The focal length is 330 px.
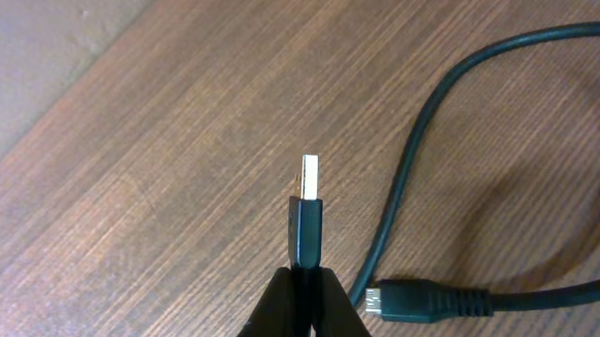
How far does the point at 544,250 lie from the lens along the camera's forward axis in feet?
0.39

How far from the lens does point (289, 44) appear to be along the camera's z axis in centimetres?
21.8

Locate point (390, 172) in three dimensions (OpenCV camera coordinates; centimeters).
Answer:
(4.2, 0.2, 15.5)

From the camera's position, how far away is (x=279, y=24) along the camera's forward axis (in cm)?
23.0

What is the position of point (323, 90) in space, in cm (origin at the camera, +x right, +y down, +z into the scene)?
(1.4, -4.5, 19.1)

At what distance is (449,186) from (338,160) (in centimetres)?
5.4

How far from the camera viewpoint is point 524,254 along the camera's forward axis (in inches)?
4.77

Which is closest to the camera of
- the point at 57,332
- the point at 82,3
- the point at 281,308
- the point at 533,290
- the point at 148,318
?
the point at 281,308

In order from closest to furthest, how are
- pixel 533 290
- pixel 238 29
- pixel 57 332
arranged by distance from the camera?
pixel 533 290, pixel 57 332, pixel 238 29

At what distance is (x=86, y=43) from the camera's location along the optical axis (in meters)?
0.31

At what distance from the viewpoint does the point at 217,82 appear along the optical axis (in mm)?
231

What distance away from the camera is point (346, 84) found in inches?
7.33

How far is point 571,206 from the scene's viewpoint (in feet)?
0.40

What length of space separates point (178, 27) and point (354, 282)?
251 mm

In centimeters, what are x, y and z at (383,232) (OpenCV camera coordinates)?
(3.6, 2.7, 14.2)

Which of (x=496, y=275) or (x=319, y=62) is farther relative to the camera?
(x=319, y=62)

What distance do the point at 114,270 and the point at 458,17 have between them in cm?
24.2

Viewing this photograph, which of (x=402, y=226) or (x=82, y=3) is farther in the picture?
(x=82, y=3)

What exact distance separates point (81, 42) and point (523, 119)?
354 millimetres

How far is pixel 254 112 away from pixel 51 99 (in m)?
0.24

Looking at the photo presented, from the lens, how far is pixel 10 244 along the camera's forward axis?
0.813ft

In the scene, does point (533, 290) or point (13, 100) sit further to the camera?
point (13, 100)

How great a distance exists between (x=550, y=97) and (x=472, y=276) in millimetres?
85
